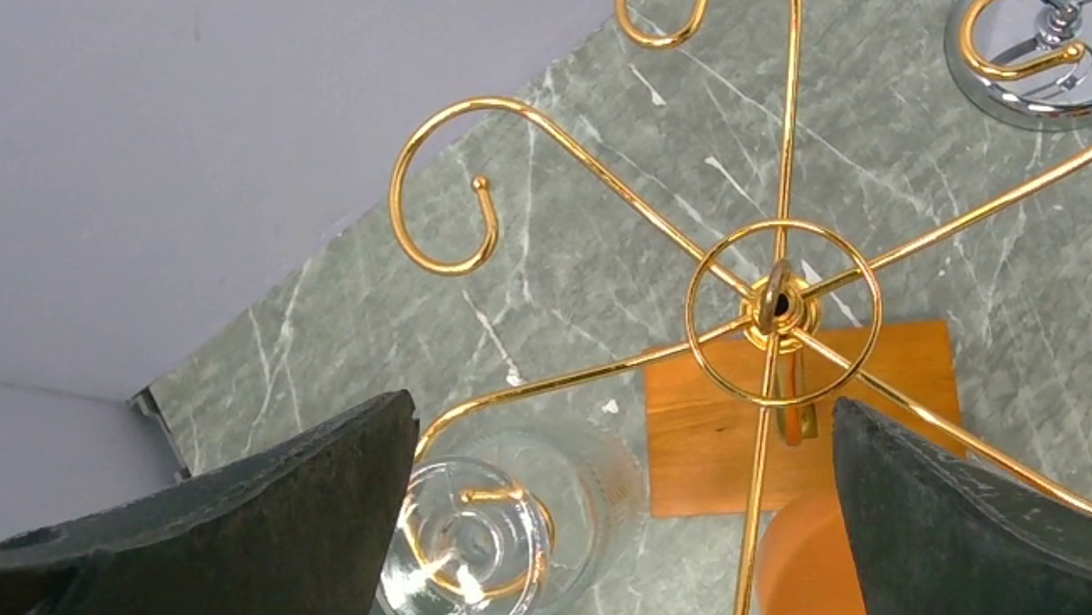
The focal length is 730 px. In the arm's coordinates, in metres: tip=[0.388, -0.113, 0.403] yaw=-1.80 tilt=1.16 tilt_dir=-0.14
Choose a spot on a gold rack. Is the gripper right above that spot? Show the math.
Gold rack: at (777, 320)
Spot straight below the gripper: (747, 491)
Offset right in the picture ≈ 0.031 m
Offset up in the picture ≈ 0.035 m
Picture right, in the arm's axes = (cos(yaw), sin(yaw)) = (cos(-1.80), sin(-1.80)) = (-0.227, -0.974)
Picture up, in the arm's axes = (-sin(yaw), cos(yaw)) = (0.974, -0.227)
Move = offset right × picture right + offset up × picture up = 0.031 × (-0.227, -0.974) + 0.035 × (0.974, -0.227) = (0.027, -0.038) m
Target = tip + move = (0.388, -0.113) + (0.027, -0.038) = (0.415, -0.151) m
Length of the move = √(0.027² + (-0.038)²) = 0.047 m
Lined up (within 0.02 m)? 0.047 ≥ 0.02, so no
